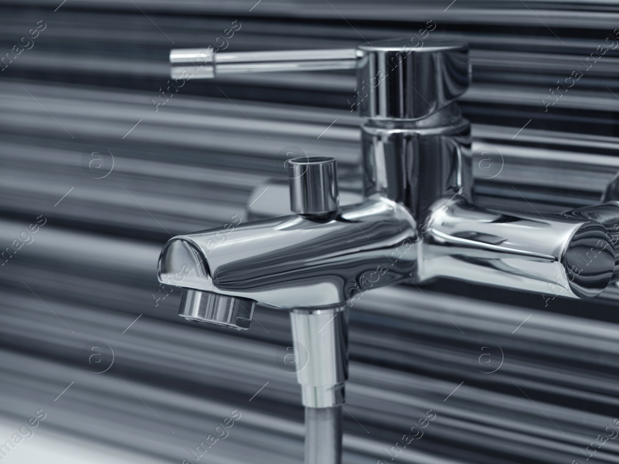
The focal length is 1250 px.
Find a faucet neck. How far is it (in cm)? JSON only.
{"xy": [418, 159], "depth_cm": 52.2}
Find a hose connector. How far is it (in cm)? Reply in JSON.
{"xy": [320, 354], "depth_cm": 52.7}
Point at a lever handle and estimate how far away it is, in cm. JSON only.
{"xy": [374, 66], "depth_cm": 50.6}
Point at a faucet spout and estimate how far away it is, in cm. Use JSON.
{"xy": [298, 257], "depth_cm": 48.9}
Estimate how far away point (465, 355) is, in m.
0.625
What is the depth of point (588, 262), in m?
0.473
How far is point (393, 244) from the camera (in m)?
0.519
